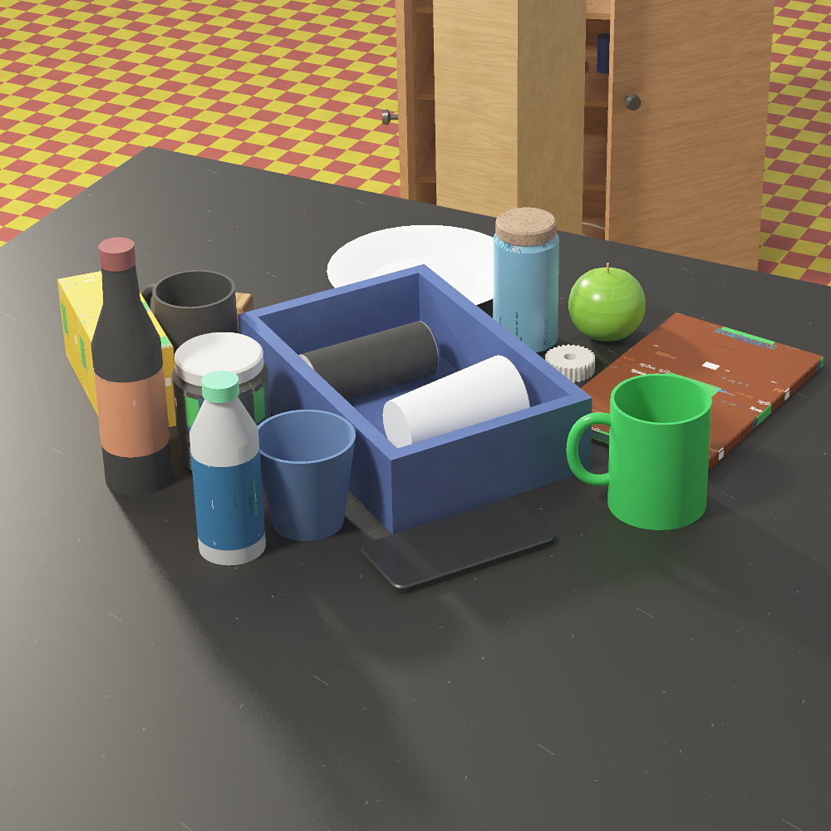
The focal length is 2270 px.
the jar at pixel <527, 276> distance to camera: 2.2 m
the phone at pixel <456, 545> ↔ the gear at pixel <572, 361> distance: 0.3 m
